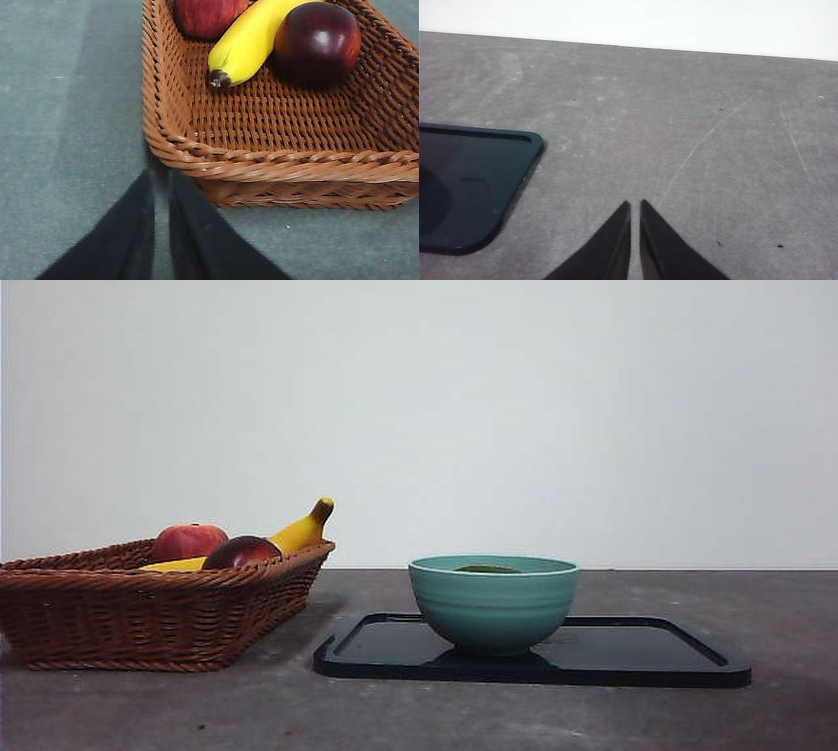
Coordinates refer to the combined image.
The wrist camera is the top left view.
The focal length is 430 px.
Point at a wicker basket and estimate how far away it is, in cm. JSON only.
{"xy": [278, 164], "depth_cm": 20.7}
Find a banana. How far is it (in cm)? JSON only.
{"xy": [269, 19], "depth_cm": 35.7}
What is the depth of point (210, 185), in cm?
22.9
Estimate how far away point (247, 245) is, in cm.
8.2
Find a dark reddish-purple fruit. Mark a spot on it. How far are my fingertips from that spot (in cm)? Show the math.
Where the fingertips would meet: at (165, 181), depth: about 12.3 cm
Dark reddish-purple fruit: at (317, 43), depth: about 31.8 cm
Ahead = object depth - fingertip depth = 31.8 - 12.3 = 19.5 cm
Right of the fingertips: about 11.4 cm
Down from the fingertips: about -5.5 cm
Total distance = sqrt(ahead^2 + right^2 + down^2) = sqrt(19.5^2 + 11.4^2 + (-5.5)^2) = 23.2 cm
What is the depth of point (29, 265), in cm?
22.1
